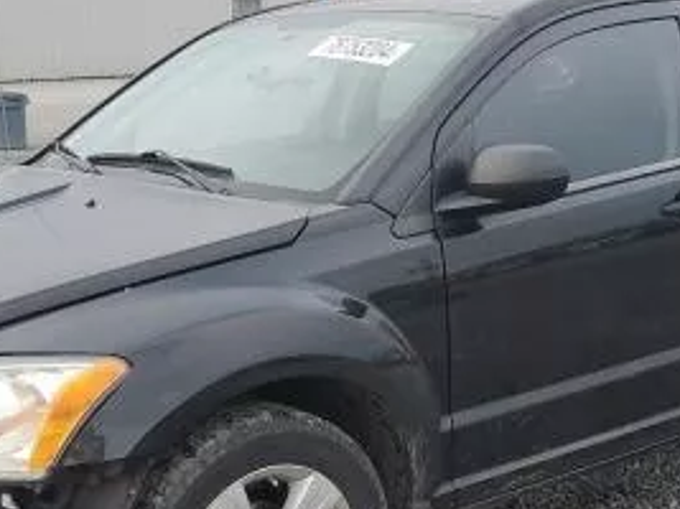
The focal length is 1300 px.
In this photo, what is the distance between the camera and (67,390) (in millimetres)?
2664

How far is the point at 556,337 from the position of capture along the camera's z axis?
3611 millimetres

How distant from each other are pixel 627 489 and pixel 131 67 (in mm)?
31398

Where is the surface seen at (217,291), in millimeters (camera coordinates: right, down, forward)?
(-278, 85, 2946)

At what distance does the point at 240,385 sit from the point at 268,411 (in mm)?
146

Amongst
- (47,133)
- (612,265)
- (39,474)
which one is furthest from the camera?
(47,133)

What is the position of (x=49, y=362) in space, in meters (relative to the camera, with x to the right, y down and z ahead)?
(-0.61, 0.23, 2.69)

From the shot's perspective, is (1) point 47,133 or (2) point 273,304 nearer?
(2) point 273,304

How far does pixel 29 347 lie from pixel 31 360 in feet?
0.10

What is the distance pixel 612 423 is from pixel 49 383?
5.97ft

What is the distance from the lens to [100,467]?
2.67 meters

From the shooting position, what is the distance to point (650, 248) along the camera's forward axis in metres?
3.84

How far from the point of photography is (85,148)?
4205 mm

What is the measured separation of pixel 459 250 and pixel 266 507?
0.84 meters

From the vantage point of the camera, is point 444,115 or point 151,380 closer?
point 151,380

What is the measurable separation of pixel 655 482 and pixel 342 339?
1.97 meters

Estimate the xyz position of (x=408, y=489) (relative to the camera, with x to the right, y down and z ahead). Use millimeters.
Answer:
(178, 608, 3318)

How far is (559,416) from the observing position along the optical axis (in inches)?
143

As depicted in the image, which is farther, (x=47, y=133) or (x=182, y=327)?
(x=47, y=133)

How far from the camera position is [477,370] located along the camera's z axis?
3430mm

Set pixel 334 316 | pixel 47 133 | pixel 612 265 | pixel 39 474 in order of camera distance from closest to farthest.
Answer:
pixel 39 474
pixel 334 316
pixel 612 265
pixel 47 133

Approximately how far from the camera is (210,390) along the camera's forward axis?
2807 mm

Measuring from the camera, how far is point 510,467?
355 cm
